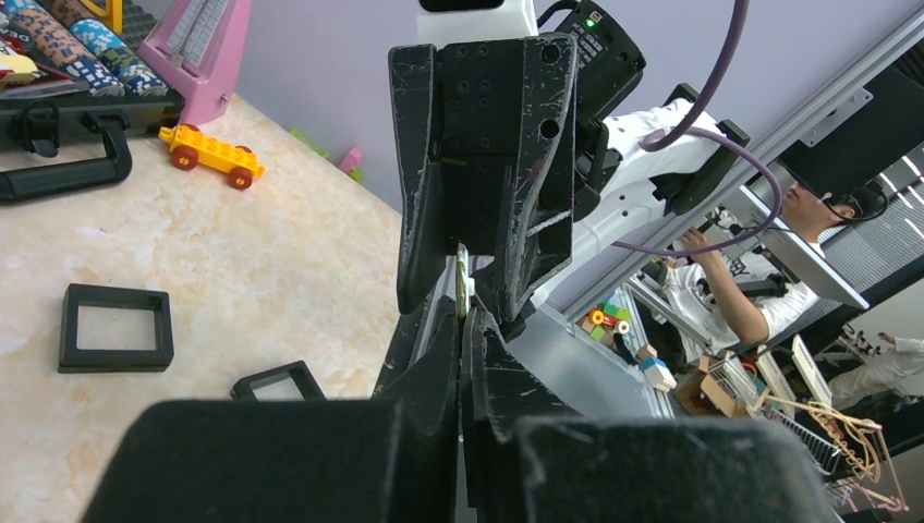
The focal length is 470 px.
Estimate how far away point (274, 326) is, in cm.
48.8
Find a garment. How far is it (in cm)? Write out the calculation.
Location: (896, 364)
Edges: (870, 358), (886, 389)
Size in the image = √((886 − 870)² + (389 − 358)²) = 35 px
Real size ≈ 32.6 cm
Depth = focal length × real size ÷ size in the image = 470 × 32.6 ÷ 35 = 437.8 cm
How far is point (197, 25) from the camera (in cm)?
55.9
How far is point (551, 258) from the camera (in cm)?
22.3
